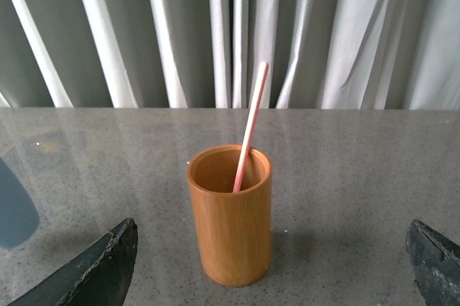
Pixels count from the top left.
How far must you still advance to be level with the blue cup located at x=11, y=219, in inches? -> 6.6 inches
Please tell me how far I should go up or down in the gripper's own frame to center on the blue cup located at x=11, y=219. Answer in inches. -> down 5.7 inches
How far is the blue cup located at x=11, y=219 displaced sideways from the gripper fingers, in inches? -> left 9.4 inches
